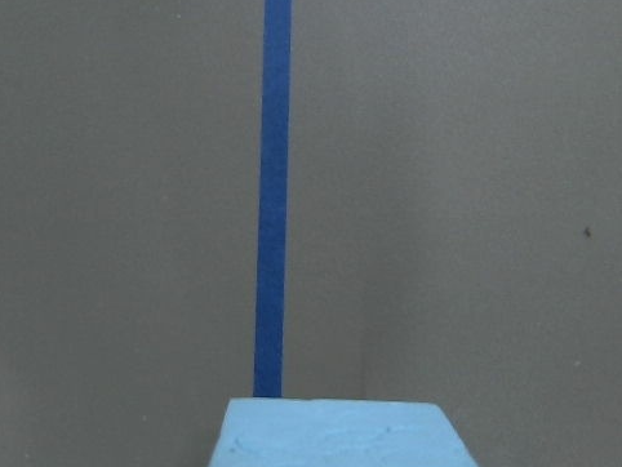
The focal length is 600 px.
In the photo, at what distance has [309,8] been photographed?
0.215 metres

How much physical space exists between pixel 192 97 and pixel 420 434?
137 millimetres

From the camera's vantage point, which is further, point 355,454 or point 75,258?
point 75,258

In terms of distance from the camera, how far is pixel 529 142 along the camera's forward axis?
218 millimetres

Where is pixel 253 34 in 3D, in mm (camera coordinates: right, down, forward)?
(-21, -73, 215)

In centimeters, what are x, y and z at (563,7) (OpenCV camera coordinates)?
(9.2, -8.3, 21.8)

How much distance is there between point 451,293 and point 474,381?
0.032 m

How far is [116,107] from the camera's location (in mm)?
213

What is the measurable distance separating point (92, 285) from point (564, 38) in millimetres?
194

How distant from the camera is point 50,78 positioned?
212 millimetres

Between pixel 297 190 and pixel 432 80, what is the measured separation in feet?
0.209

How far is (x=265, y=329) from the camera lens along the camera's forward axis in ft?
0.706

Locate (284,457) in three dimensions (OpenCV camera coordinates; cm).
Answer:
(-0.6, 4.8, 13.0)

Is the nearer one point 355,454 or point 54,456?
point 355,454

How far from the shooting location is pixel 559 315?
0.219m

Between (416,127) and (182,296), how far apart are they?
10.4cm

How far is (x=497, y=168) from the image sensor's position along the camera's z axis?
0.218m

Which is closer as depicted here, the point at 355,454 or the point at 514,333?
the point at 355,454

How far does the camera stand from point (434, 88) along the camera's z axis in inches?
8.54

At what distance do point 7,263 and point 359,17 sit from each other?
0.157m

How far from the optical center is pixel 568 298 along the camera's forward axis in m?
0.219
